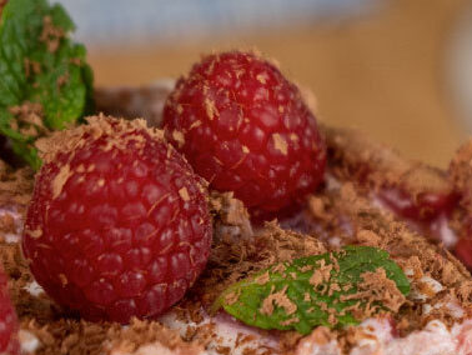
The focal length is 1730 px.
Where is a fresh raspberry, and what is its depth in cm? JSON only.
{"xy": [115, 221], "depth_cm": 17.3}
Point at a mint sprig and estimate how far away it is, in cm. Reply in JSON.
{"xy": [319, 291], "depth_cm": 18.1}
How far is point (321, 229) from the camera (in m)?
0.199
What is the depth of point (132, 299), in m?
0.177
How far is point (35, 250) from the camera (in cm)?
17.7
